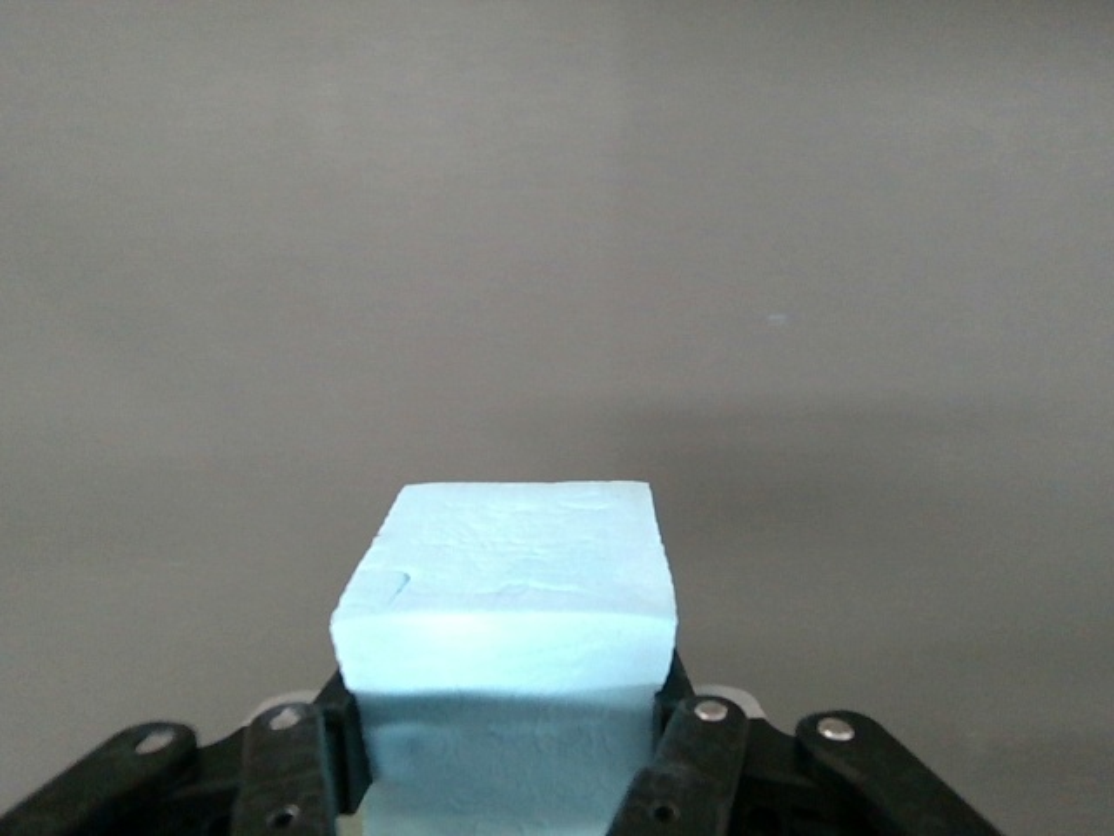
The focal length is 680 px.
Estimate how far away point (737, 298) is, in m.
0.53
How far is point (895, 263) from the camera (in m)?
0.52
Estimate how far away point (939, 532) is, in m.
0.58
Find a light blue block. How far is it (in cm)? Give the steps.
Pixel: (505, 619)
Edges: (338, 659), (669, 659)
Size in pixels = 669 − 338 = 331 px
Real size ≈ 6.0 cm
Distance = focal length × real size / size in pixels = 680 × 6.0 / 331 = 12.3 cm
